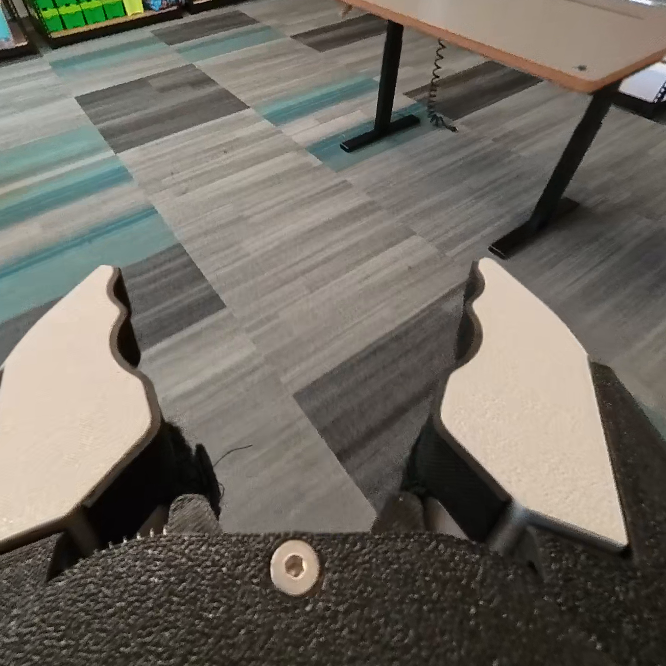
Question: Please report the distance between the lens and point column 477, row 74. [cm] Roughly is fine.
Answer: 286 centimetres, roughly.

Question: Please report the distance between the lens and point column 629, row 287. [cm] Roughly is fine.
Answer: 177 centimetres, roughly.

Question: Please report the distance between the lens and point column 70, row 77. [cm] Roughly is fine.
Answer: 273 centimetres, roughly.

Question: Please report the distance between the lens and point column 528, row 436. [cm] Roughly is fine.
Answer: 8 centimetres, roughly.

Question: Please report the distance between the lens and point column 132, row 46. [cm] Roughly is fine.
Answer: 307 centimetres, roughly.

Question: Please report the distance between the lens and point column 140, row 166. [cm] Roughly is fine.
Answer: 213 centimetres, roughly.

